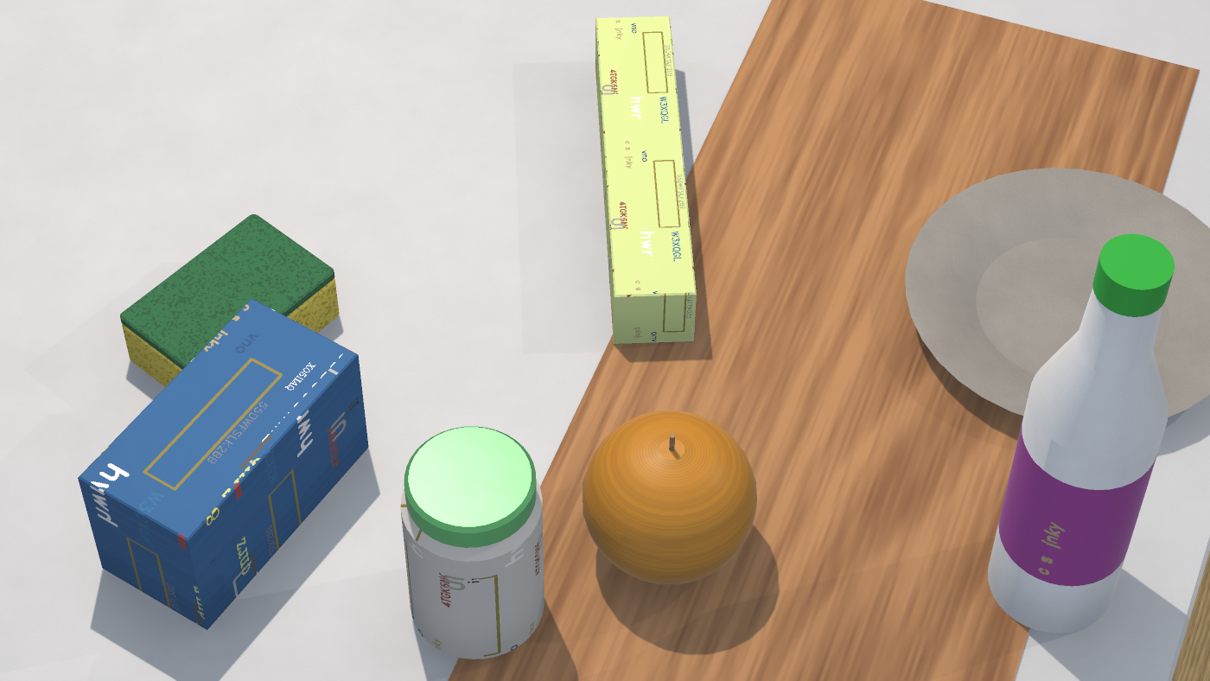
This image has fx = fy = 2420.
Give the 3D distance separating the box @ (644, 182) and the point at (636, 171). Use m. The distance from the box @ (644, 182) to the point at (636, 171) is 0.01 m.
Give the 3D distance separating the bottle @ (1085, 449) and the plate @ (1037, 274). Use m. The distance from the bottle @ (1085, 449) to the plate @ (1037, 274) is 0.26 m.
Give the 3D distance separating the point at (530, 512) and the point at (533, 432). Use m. The distance from the point at (530, 512) to the point at (533, 432) is 0.15 m.
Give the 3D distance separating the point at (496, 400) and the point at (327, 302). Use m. The distance from the point at (496, 400) to the point at (327, 302) is 0.10 m.
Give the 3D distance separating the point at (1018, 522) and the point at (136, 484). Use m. The distance from the point at (1018, 522) to the point at (136, 484) is 0.40 m.
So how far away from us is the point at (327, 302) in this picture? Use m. The distance from the camera to the point at (327, 302) comes out to 1.24 m.
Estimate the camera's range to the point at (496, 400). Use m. The point at (496, 400) has a depth from the camera of 1.22 m.
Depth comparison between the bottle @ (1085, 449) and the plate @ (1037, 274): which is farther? As for the bottle @ (1085, 449) and the plate @ (1037, 274), the farther away is the plate.
